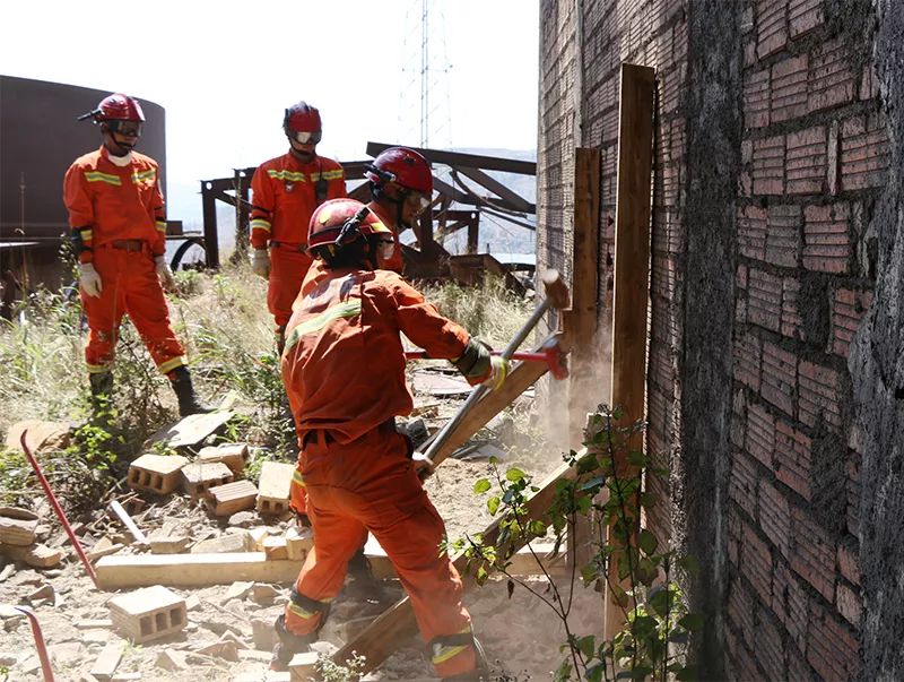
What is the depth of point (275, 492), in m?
5.094
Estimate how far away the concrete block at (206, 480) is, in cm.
533.6
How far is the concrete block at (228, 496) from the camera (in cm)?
516.8
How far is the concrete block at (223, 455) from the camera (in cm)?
555.9
